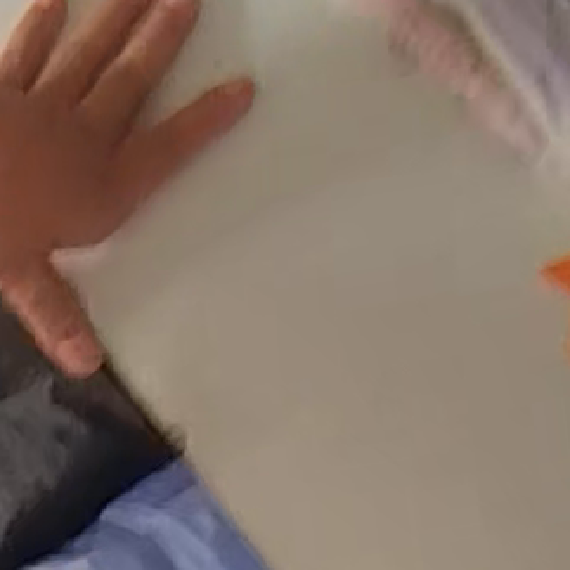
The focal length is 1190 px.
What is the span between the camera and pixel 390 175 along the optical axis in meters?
0.461

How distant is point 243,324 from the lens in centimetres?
45.5

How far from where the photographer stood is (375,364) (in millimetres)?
450

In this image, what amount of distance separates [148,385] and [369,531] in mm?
100

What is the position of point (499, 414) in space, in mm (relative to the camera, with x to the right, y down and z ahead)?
(79, 48, 438)

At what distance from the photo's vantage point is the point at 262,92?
1.575 feet

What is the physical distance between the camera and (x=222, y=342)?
45.3cm

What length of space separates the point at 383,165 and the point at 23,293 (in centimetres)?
14.4

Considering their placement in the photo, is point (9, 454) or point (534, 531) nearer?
point (534, 531)

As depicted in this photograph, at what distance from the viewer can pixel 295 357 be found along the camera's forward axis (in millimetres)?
453

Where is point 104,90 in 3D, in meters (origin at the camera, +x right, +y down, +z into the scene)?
(-0.069, -0.073, 0.463)

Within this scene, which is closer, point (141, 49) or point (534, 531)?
point (534, 531)

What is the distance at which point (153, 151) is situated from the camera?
466 millimetres

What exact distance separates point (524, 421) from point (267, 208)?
0.128 metres

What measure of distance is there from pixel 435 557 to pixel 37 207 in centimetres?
19.3

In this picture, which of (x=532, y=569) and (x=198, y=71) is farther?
(x=198, y=71)

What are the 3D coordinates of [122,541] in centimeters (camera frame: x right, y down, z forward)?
(-6.4, 10.1, 46.1)

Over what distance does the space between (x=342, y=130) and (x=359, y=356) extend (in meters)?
0.088

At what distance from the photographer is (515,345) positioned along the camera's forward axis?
440mm

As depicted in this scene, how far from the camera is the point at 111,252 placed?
45.4cm

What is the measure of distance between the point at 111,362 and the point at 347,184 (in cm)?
11.3
